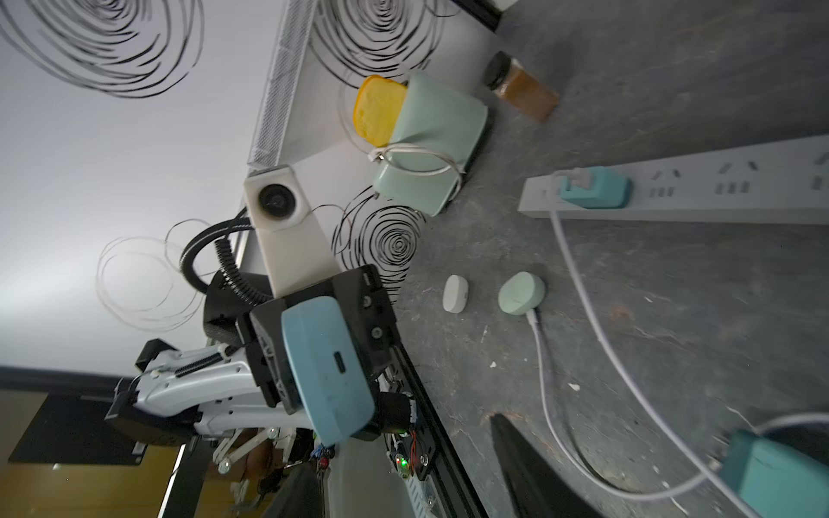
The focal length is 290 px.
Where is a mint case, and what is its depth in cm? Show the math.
Location: (523, 292)
Edge pixels: (501, 310), (540, 279)
Span in the image = √((540 - 501)² + (310 - 279)²) = 50 px
Physical span ≈ 6.3 cm
Distance from the camera = focal length · physical span / span in the image = 290 · 6.3 / 50 = 36.5 cm
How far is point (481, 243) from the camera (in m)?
0.502
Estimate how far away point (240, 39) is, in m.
0.520
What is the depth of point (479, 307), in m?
0.464
